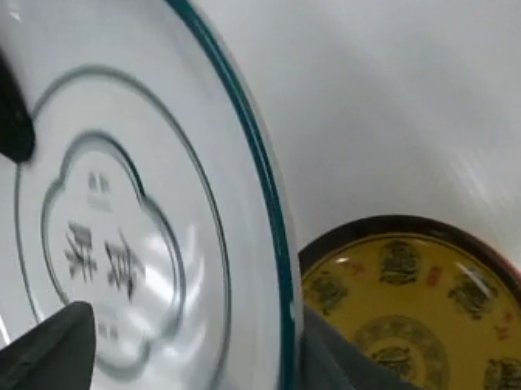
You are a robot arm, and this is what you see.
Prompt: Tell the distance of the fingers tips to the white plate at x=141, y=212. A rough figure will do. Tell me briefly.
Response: The gap from the gripper tips to the white plate at x=141, y=212 is around 0.04 m.

